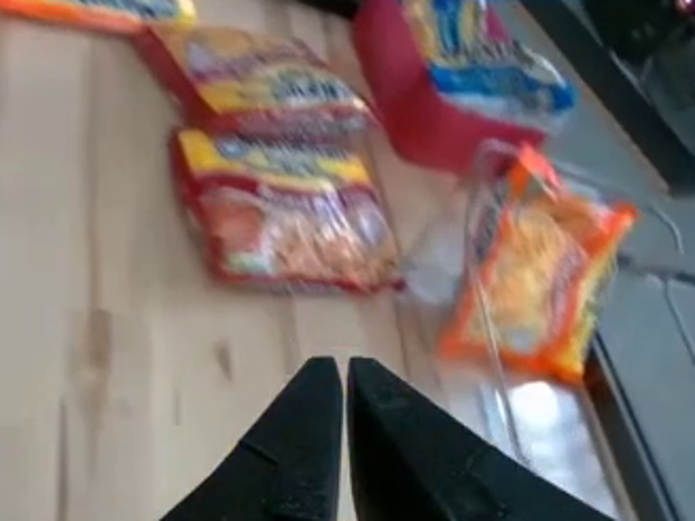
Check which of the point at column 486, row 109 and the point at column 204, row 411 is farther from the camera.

The point at column 486, row 109.

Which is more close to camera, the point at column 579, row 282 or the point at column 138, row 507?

The point at column 138, row 507.

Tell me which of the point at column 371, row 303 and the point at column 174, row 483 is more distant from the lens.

The point at column 371, row 303.

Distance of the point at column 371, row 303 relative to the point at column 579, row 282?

13.2cm.

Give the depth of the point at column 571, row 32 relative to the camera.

337.9cm.

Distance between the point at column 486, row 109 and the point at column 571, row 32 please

315.1cm.

